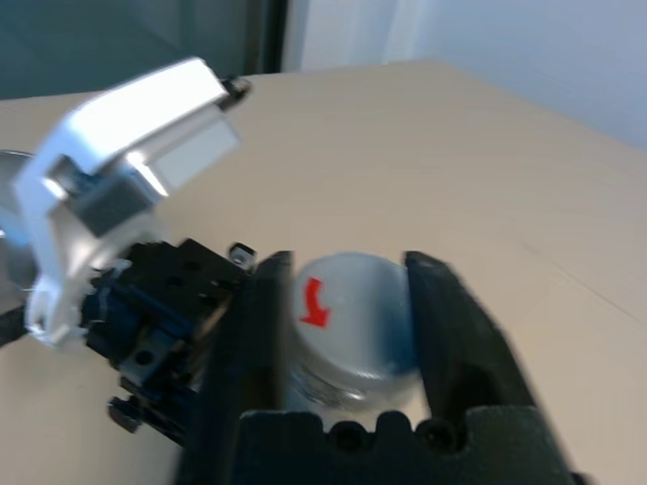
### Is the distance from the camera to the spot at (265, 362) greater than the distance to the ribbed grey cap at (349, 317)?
no

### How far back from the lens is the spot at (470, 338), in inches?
3.5 in

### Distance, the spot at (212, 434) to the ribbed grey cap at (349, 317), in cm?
6.1 cm

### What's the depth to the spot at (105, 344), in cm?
14.3 cm

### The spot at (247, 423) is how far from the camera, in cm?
6.1 cm

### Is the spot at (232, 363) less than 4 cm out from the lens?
no

